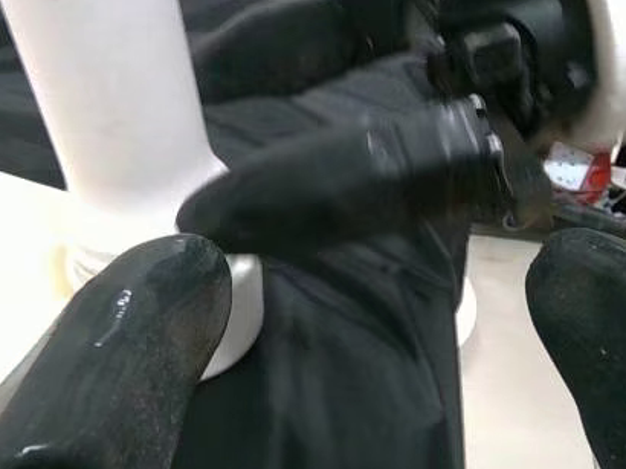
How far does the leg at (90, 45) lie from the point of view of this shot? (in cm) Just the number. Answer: 13.4
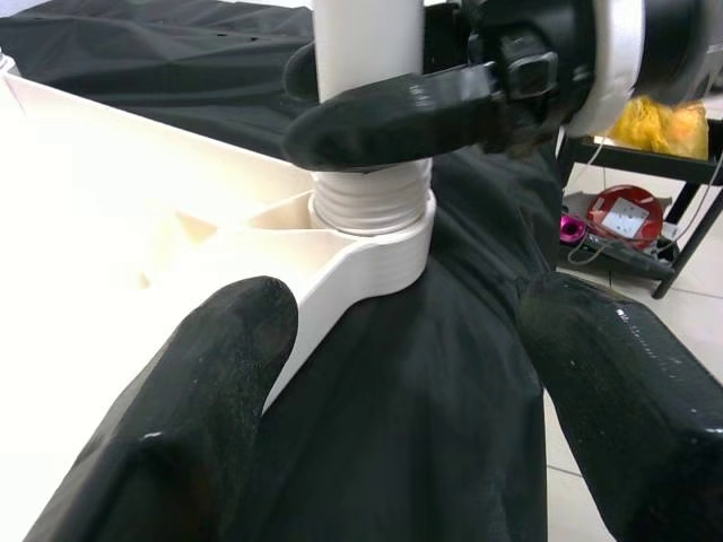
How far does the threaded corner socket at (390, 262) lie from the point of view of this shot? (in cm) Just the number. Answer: 18.5
